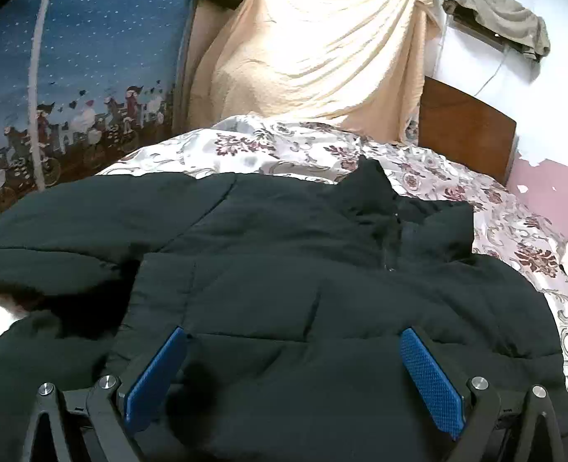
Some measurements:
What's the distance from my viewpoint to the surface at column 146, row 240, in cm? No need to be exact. 20 centimetres
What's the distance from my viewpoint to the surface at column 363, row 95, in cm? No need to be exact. 103 centimetres
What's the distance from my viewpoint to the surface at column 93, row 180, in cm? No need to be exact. 26 centimetres
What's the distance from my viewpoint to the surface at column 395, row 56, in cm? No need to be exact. 104 centimetres
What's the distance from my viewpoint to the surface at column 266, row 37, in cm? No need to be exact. 105 centimetres
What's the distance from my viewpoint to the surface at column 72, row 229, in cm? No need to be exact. 17 centimetres
